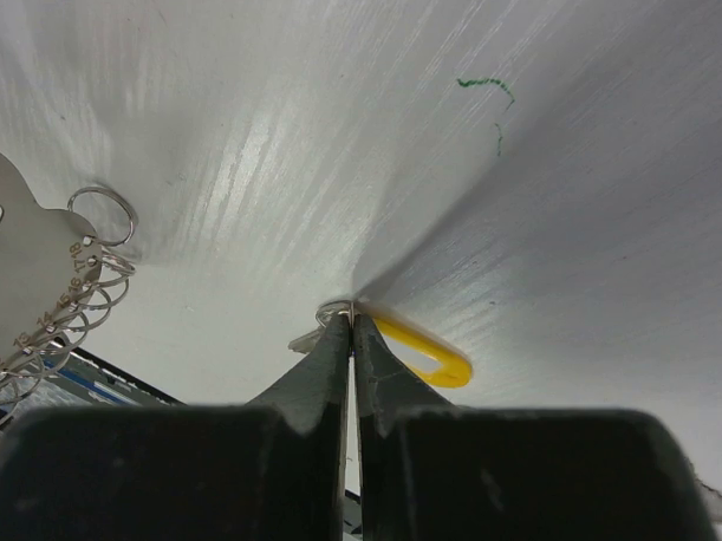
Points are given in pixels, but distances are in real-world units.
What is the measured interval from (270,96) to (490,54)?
0.159 feet

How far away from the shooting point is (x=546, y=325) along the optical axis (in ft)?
0.423

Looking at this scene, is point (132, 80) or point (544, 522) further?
point (132, 80)

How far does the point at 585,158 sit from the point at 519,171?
13 millimetres

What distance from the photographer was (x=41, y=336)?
0.155m

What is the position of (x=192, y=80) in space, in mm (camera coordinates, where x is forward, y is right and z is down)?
(107, -39, -44)

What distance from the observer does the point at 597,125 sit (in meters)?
0.083

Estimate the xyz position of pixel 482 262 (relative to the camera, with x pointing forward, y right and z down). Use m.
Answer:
(0.119, 0.031, -0.002)

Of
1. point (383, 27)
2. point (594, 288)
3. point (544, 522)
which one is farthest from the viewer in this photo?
point (594, 288)

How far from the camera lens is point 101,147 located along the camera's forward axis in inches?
5.38

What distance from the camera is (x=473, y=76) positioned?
0.277 ft

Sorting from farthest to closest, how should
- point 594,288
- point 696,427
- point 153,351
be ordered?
point 153,351, point 696,427, point 594,288

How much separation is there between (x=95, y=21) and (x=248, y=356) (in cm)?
15.0

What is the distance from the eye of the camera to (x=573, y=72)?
78 millimetres

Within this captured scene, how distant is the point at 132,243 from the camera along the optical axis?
0.572 ft

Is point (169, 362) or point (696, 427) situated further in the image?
point (169, 362)

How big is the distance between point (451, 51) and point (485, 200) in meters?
0.034

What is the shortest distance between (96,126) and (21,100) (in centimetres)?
2.5

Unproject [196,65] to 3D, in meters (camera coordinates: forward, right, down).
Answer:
(0.103, -0.037, -0.046)

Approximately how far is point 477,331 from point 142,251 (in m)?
0.127

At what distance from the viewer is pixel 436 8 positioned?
0.078 metres

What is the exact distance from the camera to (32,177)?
16.3 cm

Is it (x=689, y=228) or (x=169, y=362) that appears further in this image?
(x=169, y=362)
